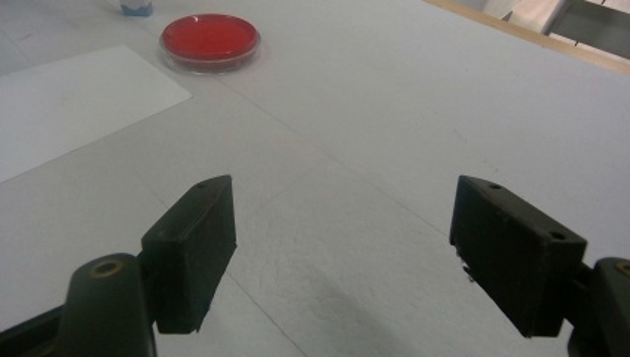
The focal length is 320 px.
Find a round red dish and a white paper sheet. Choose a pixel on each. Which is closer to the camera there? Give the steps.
Round red dish: at (210, 39), depth ≈ 26.1 cm
White paper sheet: at (66, 104), depth ≈ 21.1 cm
Compare the depths: 21.1 < 26.1
Answer: white paper sheet
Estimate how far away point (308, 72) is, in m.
0.265
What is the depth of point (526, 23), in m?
1.987
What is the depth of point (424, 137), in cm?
22.2
